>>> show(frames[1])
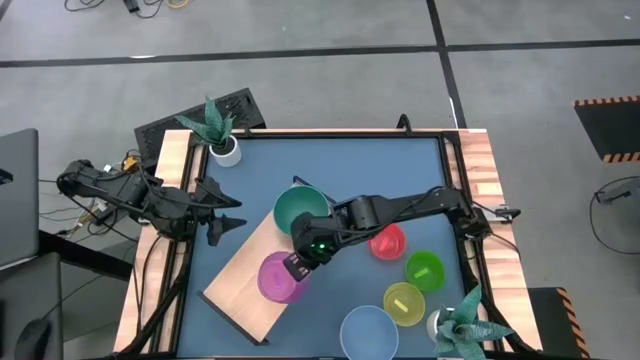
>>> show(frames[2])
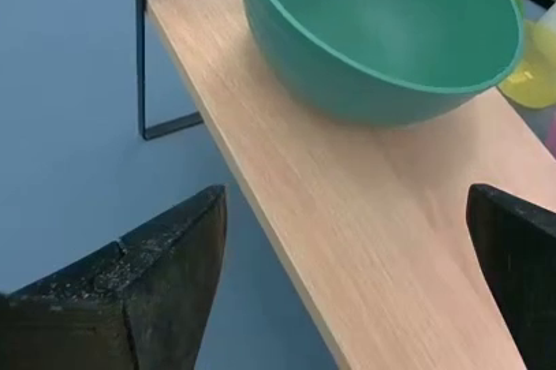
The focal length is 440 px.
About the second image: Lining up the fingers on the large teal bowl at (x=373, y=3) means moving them 0.031 metres right and 0.034 metres up.
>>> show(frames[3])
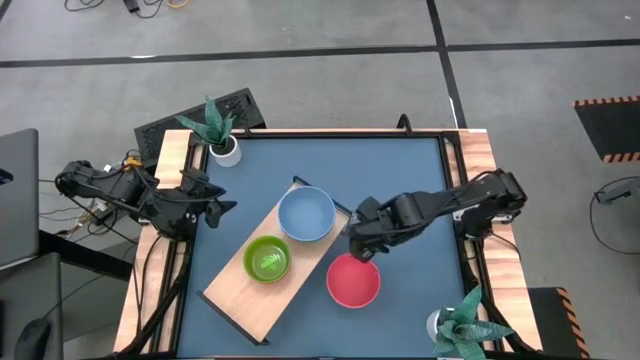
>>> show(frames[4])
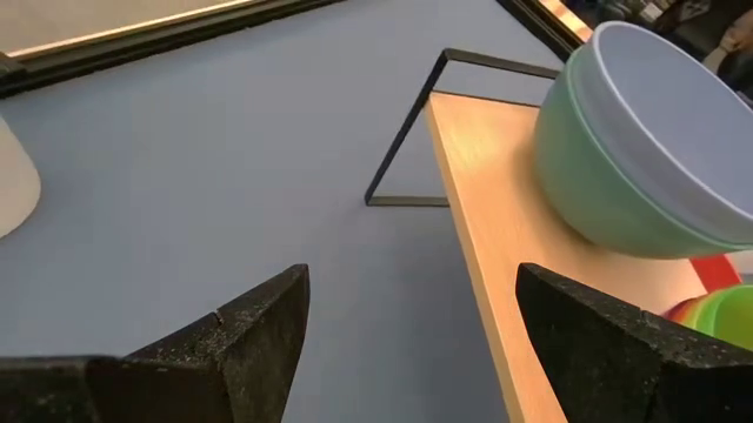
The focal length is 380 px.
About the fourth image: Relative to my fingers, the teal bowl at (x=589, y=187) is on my right.
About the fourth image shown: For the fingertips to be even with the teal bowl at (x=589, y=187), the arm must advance 0.102 metres.
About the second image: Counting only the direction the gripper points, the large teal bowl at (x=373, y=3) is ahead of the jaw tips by 0.203 metres.
